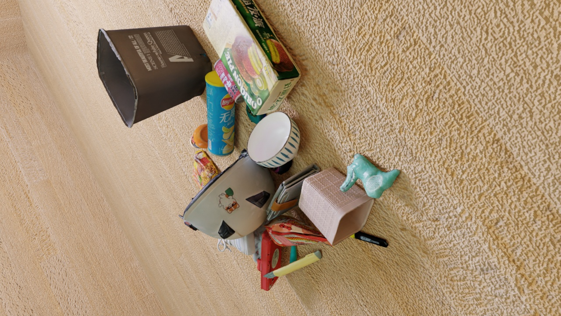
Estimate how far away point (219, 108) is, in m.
0.952
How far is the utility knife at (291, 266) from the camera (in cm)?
97.1
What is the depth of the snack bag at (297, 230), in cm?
84.8
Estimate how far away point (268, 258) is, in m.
1.002
